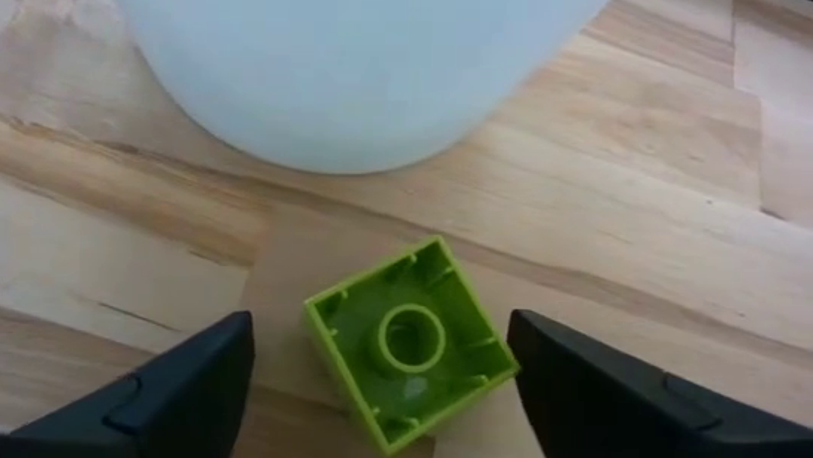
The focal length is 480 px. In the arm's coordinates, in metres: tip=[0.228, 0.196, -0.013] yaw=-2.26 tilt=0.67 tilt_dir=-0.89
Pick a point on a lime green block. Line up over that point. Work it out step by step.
Lime green block: at (410, 342)
Going straight down, the gripper lands at: (386, 329)
Gap right in the image ~ 0.003 m
Gap up in the image ~ -0.004 m
Image right, in the arm's axes = (cos(yaw), sin(yaw)) = (cos(-2.26), sin(-2.26)) = (-0.636, -0.772)
Image up, in the arm's axes = (-sin(yaw), cos(yaw)) = (0.772, -0.636)
Move = gap right * image right + gap up * image up = 0.003 * (-0.636, -0.772) + (-0.004) * (0.772, -0.636) = (-0.005, 0.000) m
New position = tip + move = (0.228, 0.196) + (-0.005, 0.000) = (0.223, 0.196) m
Distance to move = sqrt((-0.005)**2 + 0.000**2) = 0.005 m
Lined up before the move (within 0.02 m)? 0.005 < 0.02, so yes
